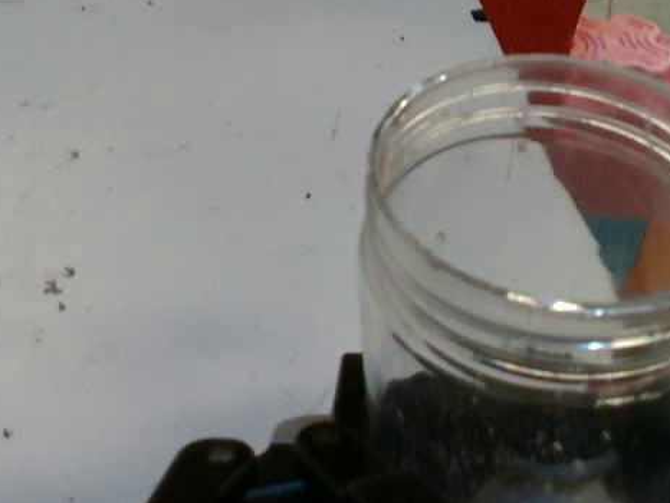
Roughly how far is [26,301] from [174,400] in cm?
8.3

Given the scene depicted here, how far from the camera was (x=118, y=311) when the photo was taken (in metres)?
0.357

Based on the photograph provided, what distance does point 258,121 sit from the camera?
0.459 meters

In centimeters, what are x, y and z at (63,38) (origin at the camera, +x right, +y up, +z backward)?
(-16.0, 12.6, -51.5)

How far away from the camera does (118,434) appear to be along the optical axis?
1.027 feet

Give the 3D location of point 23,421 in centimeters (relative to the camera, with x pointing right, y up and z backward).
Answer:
(-11.2, -6.1, -31.6)

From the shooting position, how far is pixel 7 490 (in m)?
0.295

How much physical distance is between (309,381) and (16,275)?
13.7cm

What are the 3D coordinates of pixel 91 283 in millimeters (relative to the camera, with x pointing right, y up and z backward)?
(-103, -14, -368)

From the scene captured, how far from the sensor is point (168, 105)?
468 mm

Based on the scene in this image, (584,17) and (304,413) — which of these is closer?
(304,413)

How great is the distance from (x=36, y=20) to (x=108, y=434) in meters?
0.314

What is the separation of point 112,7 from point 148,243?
222 millimetres

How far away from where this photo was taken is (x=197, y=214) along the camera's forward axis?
1.322 feet

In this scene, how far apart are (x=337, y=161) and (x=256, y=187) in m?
0.045

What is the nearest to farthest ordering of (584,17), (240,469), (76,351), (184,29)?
(240,469) → (76,351) → (184,29) → (584,17)

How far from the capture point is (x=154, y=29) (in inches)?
20.70

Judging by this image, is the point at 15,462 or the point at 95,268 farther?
the point at 95,268

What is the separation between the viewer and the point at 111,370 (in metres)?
0.334

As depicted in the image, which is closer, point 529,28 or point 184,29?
point 184,29

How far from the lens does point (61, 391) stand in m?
0.326

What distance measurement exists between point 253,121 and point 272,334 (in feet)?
0.495

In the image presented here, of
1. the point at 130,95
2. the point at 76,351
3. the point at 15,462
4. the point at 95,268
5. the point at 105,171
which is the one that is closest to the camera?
the point at 15,462
